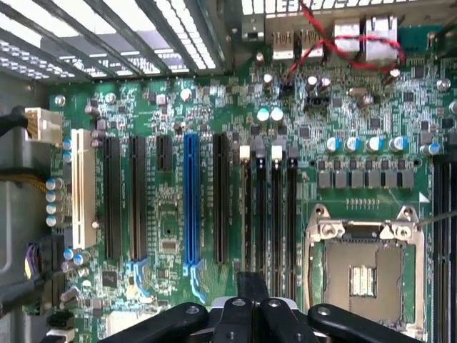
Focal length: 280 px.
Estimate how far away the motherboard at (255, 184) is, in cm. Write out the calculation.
Real span ≈ 27.0 cm
Edges: (49, 186), (433, 184)
Apparent span = sqrt((433 - 49)^2 + (186 - 184)^2) = 384 px
Depth = focal length * real span / apparent span = 280 * 27.0 / 384 = 19.7 cm
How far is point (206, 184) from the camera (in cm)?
20.3
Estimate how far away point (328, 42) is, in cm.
17.0
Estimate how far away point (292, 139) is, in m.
0.195
